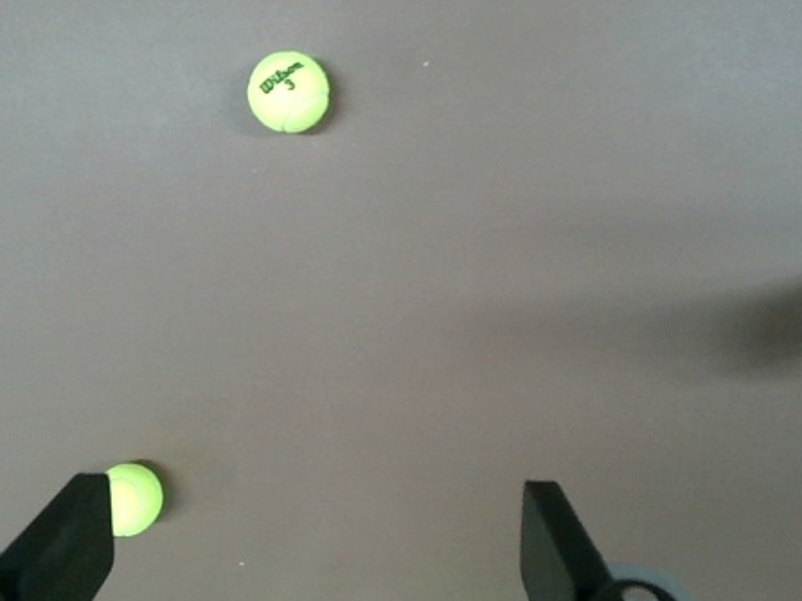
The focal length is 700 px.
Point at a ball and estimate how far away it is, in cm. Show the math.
Location: (290, 81)
Edges: (288, 51), (288, 132)
Span in pixels = 132 - 51 = 81 px
Real span ≈ 6.7 cm
Depth = focal length * real span / span in pixels = 700 * 6.7 / 81 = 57.9 cm
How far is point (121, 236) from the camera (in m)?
0.668
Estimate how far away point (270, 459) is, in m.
0.700
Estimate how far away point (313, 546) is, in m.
0.714
